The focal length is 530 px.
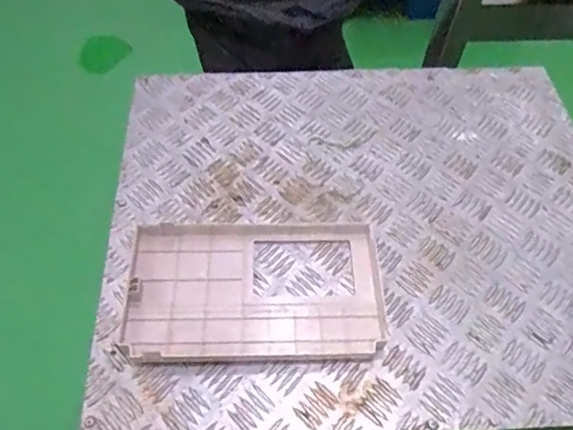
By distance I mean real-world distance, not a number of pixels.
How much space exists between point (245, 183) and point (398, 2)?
185.6 cm

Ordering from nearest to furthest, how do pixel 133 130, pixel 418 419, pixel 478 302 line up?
pixel 418 419
pixel 478 302
pixel 133 130

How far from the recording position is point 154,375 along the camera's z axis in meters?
0.506

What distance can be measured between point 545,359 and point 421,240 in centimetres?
17.1

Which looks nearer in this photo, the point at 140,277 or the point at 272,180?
the point at 140,277

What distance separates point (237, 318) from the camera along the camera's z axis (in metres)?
0.535

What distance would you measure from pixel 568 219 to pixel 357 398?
333mm

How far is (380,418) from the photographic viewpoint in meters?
0.486

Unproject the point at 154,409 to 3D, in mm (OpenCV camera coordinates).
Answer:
(-122, 180, 490)

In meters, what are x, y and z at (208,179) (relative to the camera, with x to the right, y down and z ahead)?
(-0.095, -0.043, 0.640)

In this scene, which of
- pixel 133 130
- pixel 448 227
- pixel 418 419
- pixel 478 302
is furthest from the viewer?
pixel 133 130

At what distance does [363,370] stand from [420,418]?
67mm

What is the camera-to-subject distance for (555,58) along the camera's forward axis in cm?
152.8

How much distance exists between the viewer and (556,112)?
721 mm

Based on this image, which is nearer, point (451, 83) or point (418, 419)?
point (418, 419)

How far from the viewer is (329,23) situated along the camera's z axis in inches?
49.48

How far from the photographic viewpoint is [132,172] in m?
0.658

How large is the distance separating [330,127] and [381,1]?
1.645m

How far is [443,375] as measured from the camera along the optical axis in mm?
513

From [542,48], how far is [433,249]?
3.871ft

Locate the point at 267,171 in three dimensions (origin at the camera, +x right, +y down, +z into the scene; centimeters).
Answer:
(-2.4, -5.4, 65.5)

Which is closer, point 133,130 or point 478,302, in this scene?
point 478,302

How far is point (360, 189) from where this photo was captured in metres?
0.638
